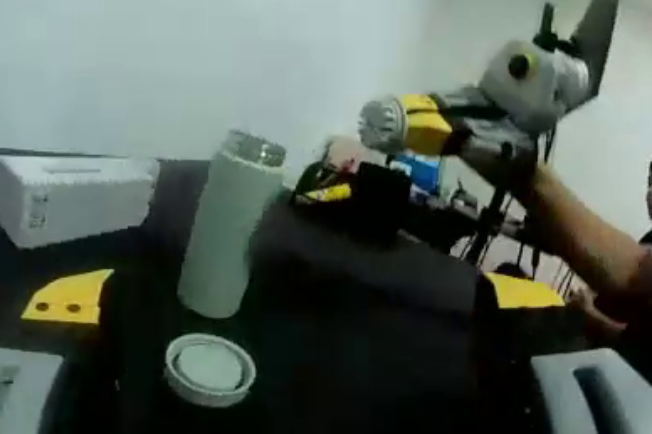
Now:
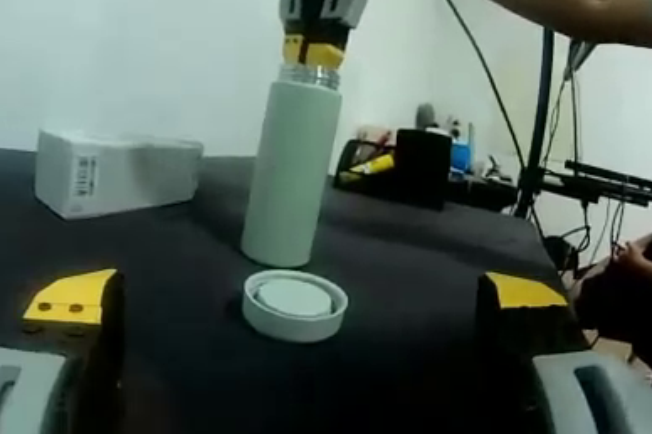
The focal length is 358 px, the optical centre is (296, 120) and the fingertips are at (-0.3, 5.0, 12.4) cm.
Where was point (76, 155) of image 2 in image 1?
[29, 194]
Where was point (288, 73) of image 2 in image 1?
[232, 146]
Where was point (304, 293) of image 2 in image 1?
[218, 363]
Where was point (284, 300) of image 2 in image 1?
[199, 370]
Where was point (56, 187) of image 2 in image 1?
[11, 218]
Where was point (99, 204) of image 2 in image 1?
[50, 235]
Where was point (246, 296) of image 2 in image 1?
[166, 362]
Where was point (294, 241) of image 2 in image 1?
[224, 296]
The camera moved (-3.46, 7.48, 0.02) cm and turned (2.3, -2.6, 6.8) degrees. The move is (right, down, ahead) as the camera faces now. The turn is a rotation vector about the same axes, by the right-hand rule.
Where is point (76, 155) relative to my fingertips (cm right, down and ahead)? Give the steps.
In image 1: (29, 194)
Lens distortion: too large to triangulate
Depth ≈ 25.5 cm
Right of the camera ≈ -18.2 cm
Down from the camera ≈ 2.9 cm
From the fingertips = (right, down, depth) − fingertips = (-18.2, 2.9, 25.5) − (-0.3, 5.0, 12.4) = (-17.9, -2.1, 13.1) cm
If I closed now, would that point be between the fingertips? no
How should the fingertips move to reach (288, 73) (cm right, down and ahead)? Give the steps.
In image 1: (232, 146)
Lens distortion: small
With the camera's turn undone = (232, 146) rotated by (-2.3, 2.6, -6.8) degrees = (253, 167)
Shift in y = 167 − 73 = 94 px
Pixels from centre = 167 − 120 = 47 px
Depth = (focal length × move down − pixels from centre × move ahead) / shift = (358 × 7.48 − 47 × 0.02) / 94 = (2677.84 − 0.94) / 94 = 2676.9 / 94 = 28.5 cm
Right of the camera = (x − centre x) × depth / focal length = (288 − 296) × 28.5 / 358 = -0.6 cm
Down from the camera = (y − centre y) × depth / focal length = (73 − 120) × 28.5 / 358 = -3.7 cm
From the fingertips = (right, down, depth) − fingertips = (-0.6, -3.7, 28.5) − (-0.3, 5.0, 12.4) = (-0.3, -8.7, 16.1) cm
If I closed now, would that point be between the fingertips? no
